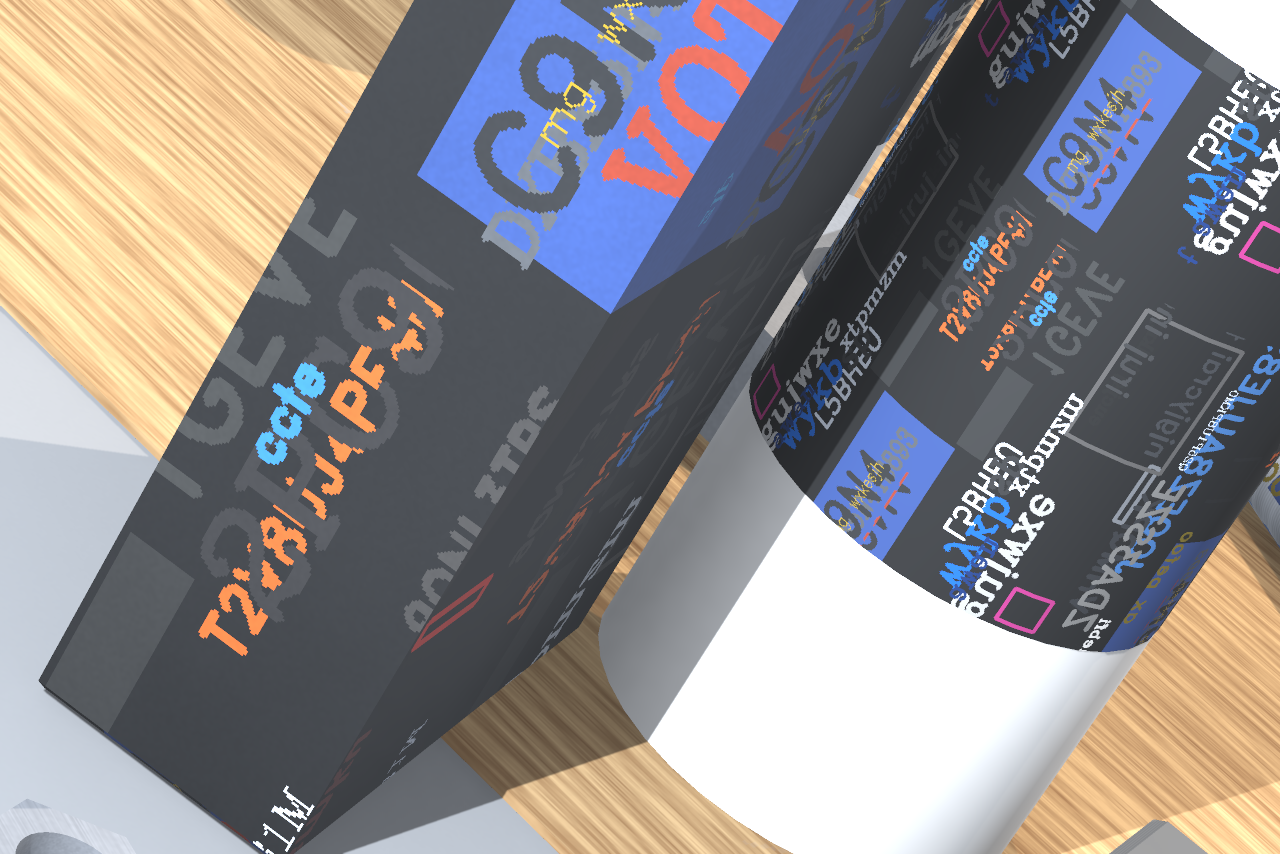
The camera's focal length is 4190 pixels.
Seen from the camera, pixel (571, 2) lies at a depth of 41.8 cm.
The range offset of pixel (471, 788) beyond pixel (634, 72) is 7.6 cm.
Seen from the camera, pixel (1077, 113) lies at a depth of 47.7 cm.
Looking through the camera, pixel (523, 539) is about 46.2 cm away.
In this image, the depth of pixel (401, 10) is roughly 67.1 cm.
The image puts pixel (513, 43) at a depth of 42.1 cm.
